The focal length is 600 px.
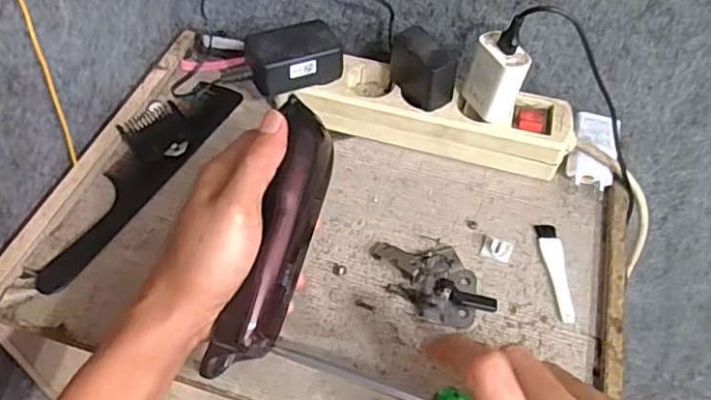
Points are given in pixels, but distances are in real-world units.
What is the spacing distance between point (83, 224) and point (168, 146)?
84 mm

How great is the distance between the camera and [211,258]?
0.324 m

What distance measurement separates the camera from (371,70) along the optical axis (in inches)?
19.34

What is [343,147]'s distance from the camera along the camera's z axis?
1.583ft

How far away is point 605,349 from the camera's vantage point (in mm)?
382

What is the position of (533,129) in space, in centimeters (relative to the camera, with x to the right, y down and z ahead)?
(13.5, -5.3, 45.7)

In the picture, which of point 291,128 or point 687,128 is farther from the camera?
point 687,128

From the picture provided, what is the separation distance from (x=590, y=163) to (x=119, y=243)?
35.2 cm

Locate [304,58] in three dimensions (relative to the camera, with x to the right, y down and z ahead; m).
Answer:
(-0.037, -0.103, 0.439)

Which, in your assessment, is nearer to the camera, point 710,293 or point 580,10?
point 580,10

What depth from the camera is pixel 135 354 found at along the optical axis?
318 millimetres

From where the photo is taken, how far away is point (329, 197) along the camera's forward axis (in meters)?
0.452

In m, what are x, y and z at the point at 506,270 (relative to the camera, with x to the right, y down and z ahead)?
(0.105, 0.049, 0.421)

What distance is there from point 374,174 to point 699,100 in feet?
0.838

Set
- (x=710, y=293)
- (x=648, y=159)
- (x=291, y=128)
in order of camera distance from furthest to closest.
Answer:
(x=710, y=293), (x=648, y=159), (x=291, y=128)

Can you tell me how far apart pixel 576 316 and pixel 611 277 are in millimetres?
39

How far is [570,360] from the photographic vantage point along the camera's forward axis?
38.3 centimetres

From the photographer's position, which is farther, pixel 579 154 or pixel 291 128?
pixel 579 154

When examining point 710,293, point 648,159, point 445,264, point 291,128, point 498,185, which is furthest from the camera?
point 710,293

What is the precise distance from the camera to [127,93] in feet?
1.629

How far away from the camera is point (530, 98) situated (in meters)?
0.474

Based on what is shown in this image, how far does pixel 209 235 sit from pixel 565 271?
24.6cm

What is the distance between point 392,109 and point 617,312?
0.693 ft
